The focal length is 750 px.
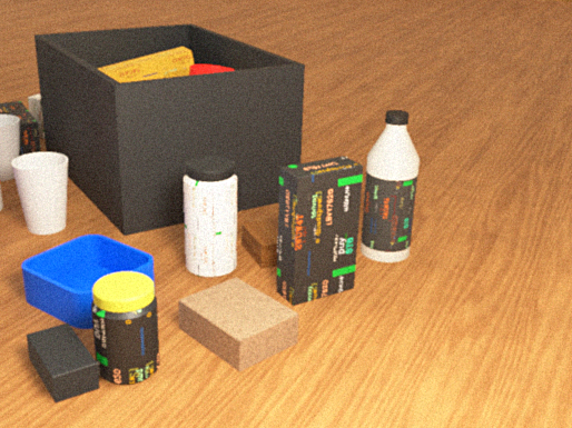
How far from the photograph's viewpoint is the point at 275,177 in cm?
117.6

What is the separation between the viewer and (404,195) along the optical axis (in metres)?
0.982

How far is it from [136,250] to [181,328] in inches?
5.32

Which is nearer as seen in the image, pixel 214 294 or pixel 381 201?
pixel 214 294

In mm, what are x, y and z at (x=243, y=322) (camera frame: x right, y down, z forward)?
(-46, 116, 793)

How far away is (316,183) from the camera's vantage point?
0.853 m

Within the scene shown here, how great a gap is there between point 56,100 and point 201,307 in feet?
1.953

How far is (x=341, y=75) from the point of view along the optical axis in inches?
80.16

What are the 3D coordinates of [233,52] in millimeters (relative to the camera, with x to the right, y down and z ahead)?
(-92, -280, 1291)

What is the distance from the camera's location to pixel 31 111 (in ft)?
4.745

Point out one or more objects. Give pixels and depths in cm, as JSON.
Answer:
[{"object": "box", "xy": [317, 228], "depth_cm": 87.9}, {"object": "bottle", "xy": [390, 192], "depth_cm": 97.8}, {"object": "jar", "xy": [125, 328], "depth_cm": 71.9}]

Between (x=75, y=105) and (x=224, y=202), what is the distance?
1.243 feet

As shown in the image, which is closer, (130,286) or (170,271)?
(130,286)

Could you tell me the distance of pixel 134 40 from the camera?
1376 mm

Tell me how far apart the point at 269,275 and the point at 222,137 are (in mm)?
240

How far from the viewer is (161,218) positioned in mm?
1092

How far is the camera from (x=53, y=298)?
0.853 m
